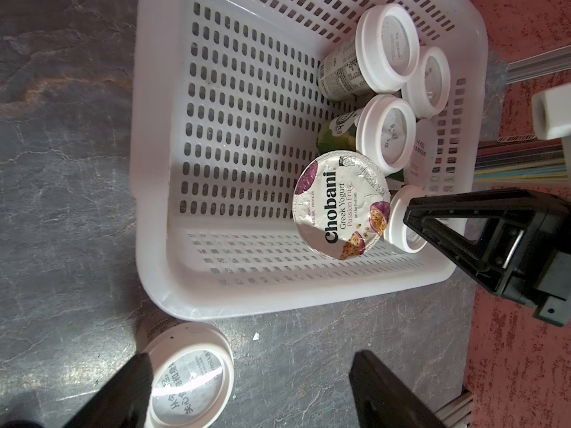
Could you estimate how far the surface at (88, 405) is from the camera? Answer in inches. 2.5 inches
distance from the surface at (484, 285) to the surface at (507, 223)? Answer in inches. 1.8 inches
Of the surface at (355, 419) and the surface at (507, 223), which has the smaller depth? the surface at (507, 223)
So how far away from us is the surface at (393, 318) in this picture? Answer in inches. 18.4 inches
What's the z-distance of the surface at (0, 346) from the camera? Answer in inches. 6.2 inches
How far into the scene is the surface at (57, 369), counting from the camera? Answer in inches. 7.1 inches
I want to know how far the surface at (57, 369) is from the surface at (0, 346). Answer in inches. 1.6 inches
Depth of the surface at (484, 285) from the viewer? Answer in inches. 8.5 inches
